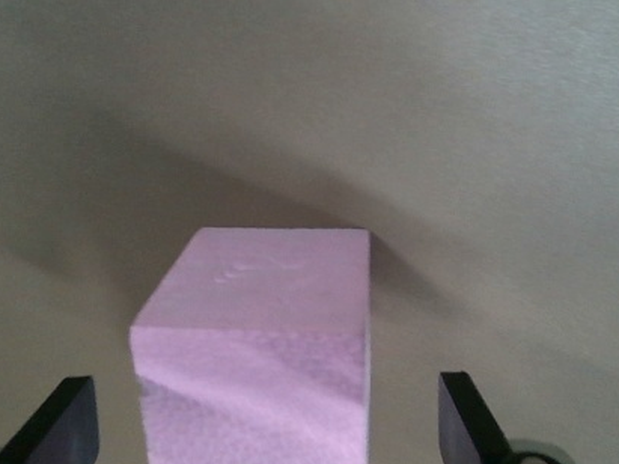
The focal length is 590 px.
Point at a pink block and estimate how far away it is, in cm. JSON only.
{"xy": [249, 341], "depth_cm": 13.8}
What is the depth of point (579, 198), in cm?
18.6
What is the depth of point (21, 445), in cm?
11.5
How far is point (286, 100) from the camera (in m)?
0.187
